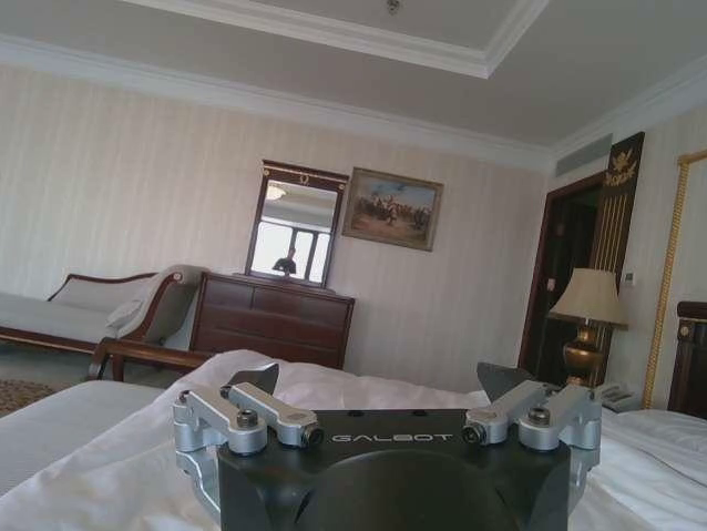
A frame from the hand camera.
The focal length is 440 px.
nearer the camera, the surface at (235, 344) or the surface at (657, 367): surface at (657, 367)
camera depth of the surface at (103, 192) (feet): 11.4
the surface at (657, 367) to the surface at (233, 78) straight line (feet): 11.3
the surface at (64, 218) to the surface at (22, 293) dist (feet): 2.2
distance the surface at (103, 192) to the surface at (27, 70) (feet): 3.7
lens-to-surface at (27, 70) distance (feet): 11.4
